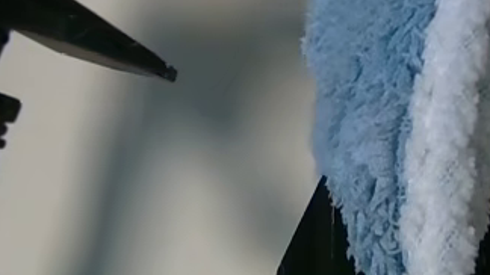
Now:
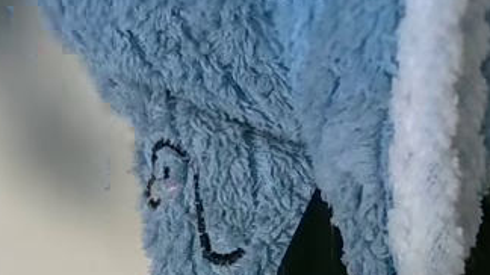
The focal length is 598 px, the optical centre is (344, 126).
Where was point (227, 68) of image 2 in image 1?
hidden
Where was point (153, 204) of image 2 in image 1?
hidden
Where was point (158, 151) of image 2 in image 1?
hidden
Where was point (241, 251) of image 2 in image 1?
out of view
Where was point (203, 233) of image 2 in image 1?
out of view
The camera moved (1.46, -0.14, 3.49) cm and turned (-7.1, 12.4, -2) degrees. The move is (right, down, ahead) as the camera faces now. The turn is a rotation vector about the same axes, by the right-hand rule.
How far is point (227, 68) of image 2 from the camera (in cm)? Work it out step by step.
In image 1: hidden, so can't triangulate
Depth ≈ 12.3 cm
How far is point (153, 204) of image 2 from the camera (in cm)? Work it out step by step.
In image 1: hidden, so can't triangulate
Depth ≈ 12.8 cm
